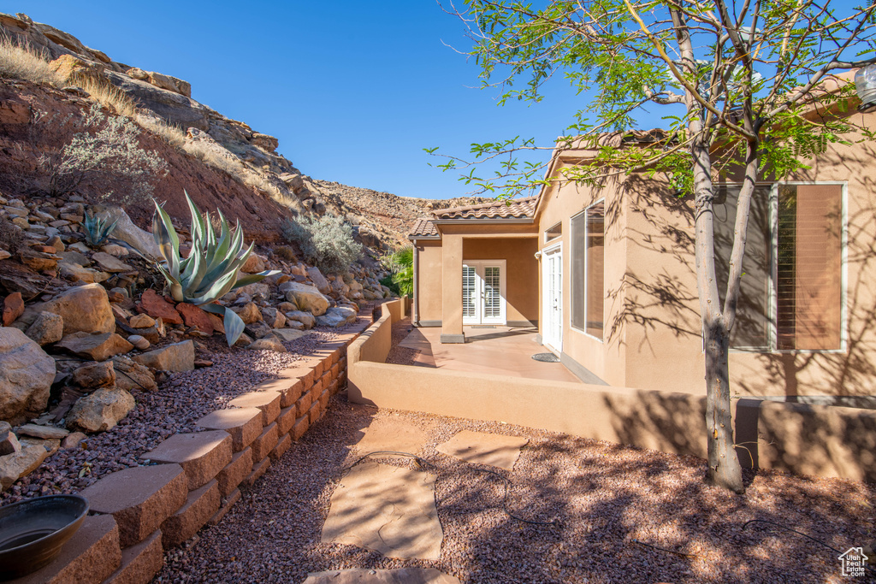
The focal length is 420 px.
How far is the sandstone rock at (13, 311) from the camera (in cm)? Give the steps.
Opposite edges: (9, 294), (9, 325)
Actual size: about 23.8 cm
Size in pixels = 325 - 294 = 31 px
Distance = focal length * actual size / size in pixels = 420 * 23.8 / 31 = 322.5 cm
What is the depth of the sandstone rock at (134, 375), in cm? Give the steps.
Opposite edges: (111, 359), (157, 388)
Actual size: about 43.4 cm
Size in pixels = sqrt((157 - 111)^2 + (388 - 359)^2) = 54 px
Distance = focal length * actual size / size in pixels = 420 * 43.4 / 54 = 337.6 cm
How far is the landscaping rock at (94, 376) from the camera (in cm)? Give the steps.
Opposite edges: (73, 379), (114, 372)
Actual size: about 30.1 cm
Size in pixels = sqrt((114 - 73)^2 + (379 - 372)^2) = 42 px
Distance = focal length * actual size / size in pixels = 420 * 30.1 / 42 = 301.0 cm
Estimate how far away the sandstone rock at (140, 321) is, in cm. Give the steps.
Opposite edges: (129, 323), (155, 321)
Actual size: about 25.6 cm
Size in pixels = sqrt((155 - 129)^2 + (323 - 321)^2) = 26 px
Distance = focal length * actual size / size in pixels = 420 * 25.6 / 26 = 413.5 cm
